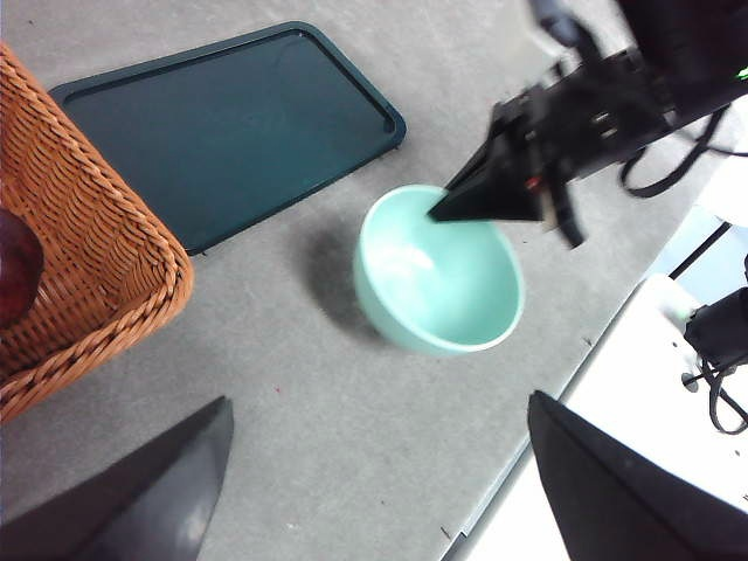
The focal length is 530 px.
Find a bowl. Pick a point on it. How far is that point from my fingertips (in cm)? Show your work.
Where the fingertips would meet: at (387, 408), depth ≈ 12.3 cm
Bowl: at (437, 274), depth ≈ 41.5 cm
Forward = object depth − fingertip depth = 41.5 − 12.3 = 29.2 cm
Right of the fingertips ≈ 4.2 cm
Down from the fingertips ≈ -3.5 cm
Straight-line distance = √(forward² + right² + down²) = √(29.2² + 4.2² + (-3.5)²) = 29.7 cm
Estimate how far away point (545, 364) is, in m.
0.44
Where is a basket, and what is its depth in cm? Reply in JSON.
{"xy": [105, 269], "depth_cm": 32.2}
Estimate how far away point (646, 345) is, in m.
0.50
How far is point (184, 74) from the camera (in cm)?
44.4
